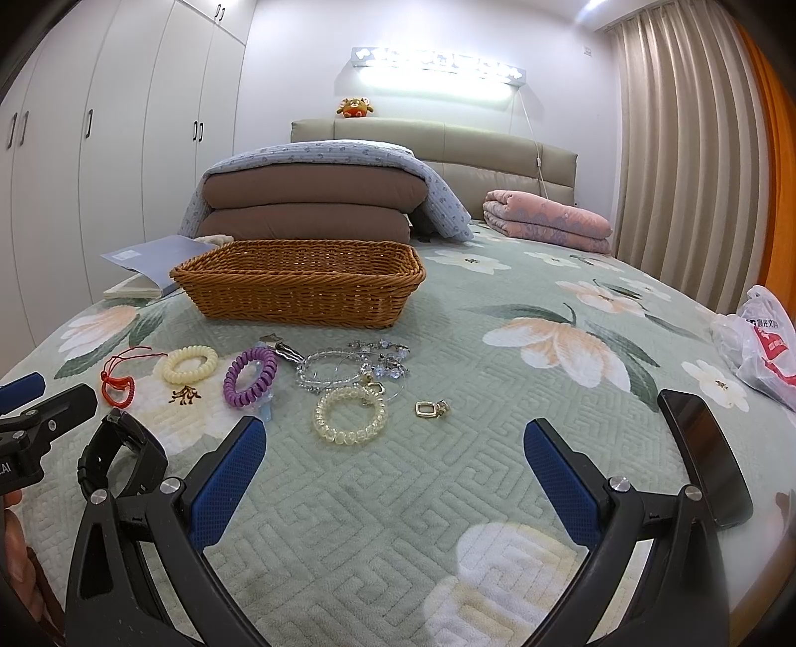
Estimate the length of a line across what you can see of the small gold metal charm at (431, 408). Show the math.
True size ≈ 2.5 cm
Opposite edges: (414, 410), (449, 408)
Size in the image = √((449 - 414)² + (410 - 408)²) = 35 px
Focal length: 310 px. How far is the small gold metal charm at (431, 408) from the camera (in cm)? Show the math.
Depth = focal length · true size / size in the image = 310 · 2.5 / 35 = 22.1 cm
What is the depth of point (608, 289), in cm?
59.6
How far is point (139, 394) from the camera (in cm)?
18.3
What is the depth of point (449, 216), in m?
0.80
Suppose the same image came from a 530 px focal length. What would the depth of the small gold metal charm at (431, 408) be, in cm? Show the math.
Depth = focal length · true size / size in the image = 530 · 2.5 / 35 = 37.9 cm
